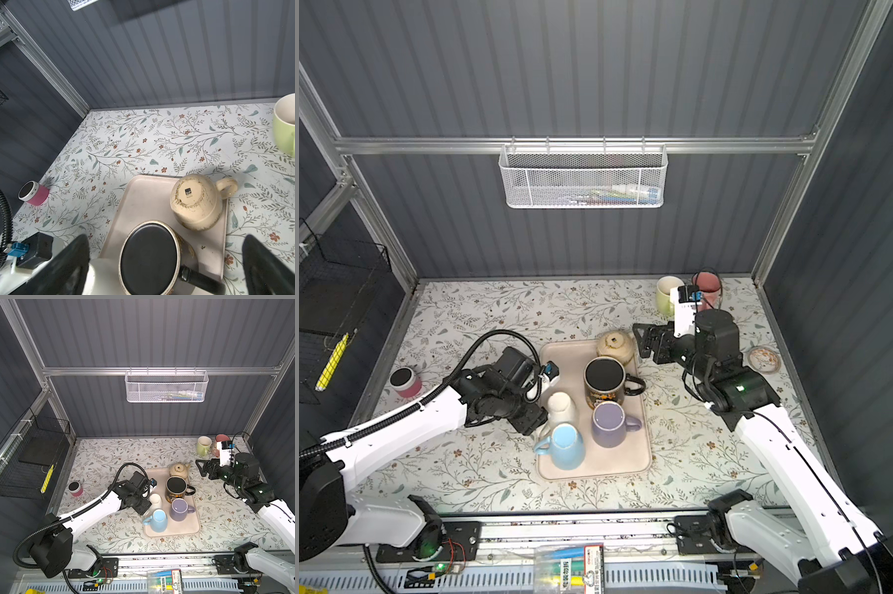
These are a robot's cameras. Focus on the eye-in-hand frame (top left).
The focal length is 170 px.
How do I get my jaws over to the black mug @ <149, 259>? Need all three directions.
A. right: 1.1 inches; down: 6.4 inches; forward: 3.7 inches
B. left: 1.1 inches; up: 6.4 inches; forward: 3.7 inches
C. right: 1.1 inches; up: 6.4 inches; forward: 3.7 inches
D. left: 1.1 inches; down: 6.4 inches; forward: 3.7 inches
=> D. left: 1.1 inches; down: 6.4 inches; forward: 3.7 inches
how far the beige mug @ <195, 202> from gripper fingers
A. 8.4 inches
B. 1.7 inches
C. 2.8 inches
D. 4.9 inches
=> A. 8.4 inches
